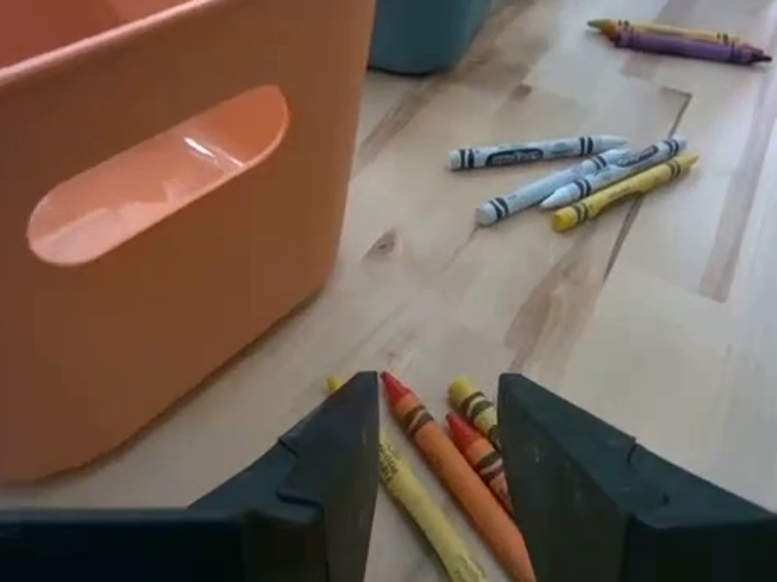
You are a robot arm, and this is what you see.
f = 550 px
Which side should I shove the yellow crayon at (583, 210) from, right or left, so it slides out of the frame across the more distant side edge? Answer in JSON. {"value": "right"}
Want the orange bin at (102, 134) farther from the image centre? Push it from which side, left or right? Answer in JSON. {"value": "right"}
Which way should I push the orange-red crayon at (493, 523) to get it closer to the purple crayon at (654, 43): right or left, from the camera's view? Answer in JSON. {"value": "right"}
If a strip of tape covers one side edge of the picture far enough to hide the orange-red crayon at (493, 523) but not the purple crayon at (654, 43), which edge is it on: left or right? Answer in JSON. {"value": "left"}
If the orange-red crayon at (493, 523) and the purple crayon at (654, 43) were lined up directly in front of the lens without changing how far each is from it, which would be at least partly hidden, the orange-red crayon at (493, 523) or the purple crayon at (654, 43)? Answer in JSON. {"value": "the purple crayon"}
If something struck the yellow crayon at (583, 210) on its left as seen in the photo, would the yellow crayon at (583, 210) move toward the edge or the middle of the frame? Answer in JSON. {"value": "the edge"}
